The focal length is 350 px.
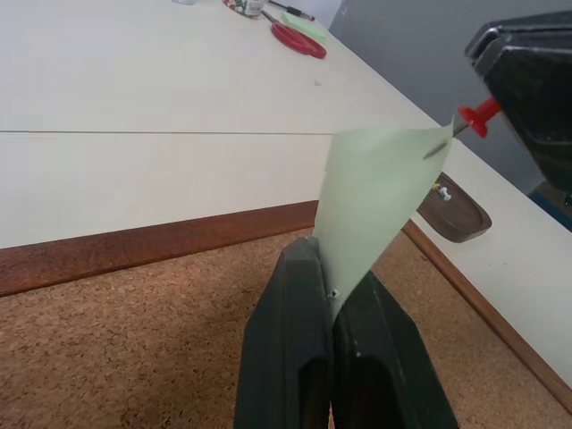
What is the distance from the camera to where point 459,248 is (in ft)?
0.988

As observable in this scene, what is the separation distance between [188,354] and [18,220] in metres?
0.089

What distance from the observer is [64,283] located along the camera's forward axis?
12.0cm

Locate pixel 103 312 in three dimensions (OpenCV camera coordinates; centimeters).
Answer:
(-6.3, 3.3, 11.9)

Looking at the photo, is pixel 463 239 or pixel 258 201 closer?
pixel 258 201

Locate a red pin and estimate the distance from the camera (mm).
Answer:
(477, 114), 70 mm

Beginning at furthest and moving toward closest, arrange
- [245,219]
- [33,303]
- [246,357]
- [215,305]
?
[245,219] > [215,305] > [33,303] > [246,357]

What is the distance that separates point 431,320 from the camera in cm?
19.5

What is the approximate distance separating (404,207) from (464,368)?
0.150 metres

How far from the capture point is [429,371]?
0.058 m

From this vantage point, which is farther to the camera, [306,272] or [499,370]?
[499,370]

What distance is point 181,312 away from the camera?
13.2 cm

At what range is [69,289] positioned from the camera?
0.120 m

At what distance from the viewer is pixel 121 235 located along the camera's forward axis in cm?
14.2

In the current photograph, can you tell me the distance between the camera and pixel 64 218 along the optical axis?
151 mm

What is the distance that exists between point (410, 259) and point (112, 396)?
0.185 metres

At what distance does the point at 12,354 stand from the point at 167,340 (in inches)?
1.72

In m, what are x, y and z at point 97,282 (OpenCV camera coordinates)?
(-0.068, 0.024, 0.126)
